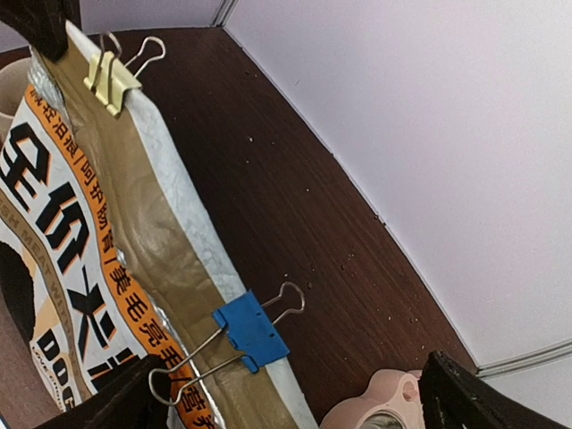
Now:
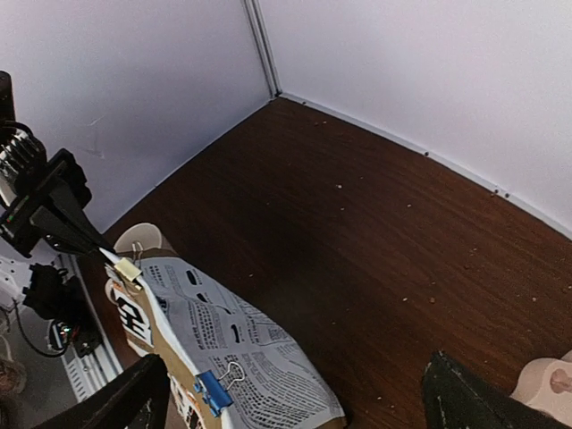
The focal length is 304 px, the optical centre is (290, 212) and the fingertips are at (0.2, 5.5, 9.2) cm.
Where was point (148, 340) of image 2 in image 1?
[35, 214]
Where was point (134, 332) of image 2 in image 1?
[12, 194]
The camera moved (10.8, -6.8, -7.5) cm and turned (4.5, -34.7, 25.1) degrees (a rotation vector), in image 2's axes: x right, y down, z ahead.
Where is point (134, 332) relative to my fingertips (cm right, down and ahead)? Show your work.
Match in image 1: (12, 194)
Lens distortion: too large to triangulate
Estimated depth ≈ 26.2 cm
Right of the camera ≈ -15.7 cm
Down from the camera ≈ 12.1 cm
From the fingertips = (right, down, depth) - fingertips = (-15.7, 12.1, 26.2) - (0.2, 5.5, 9.2) = (-15.9, 6.6, 17.0) cm
Is that point where the fingertips would close? no
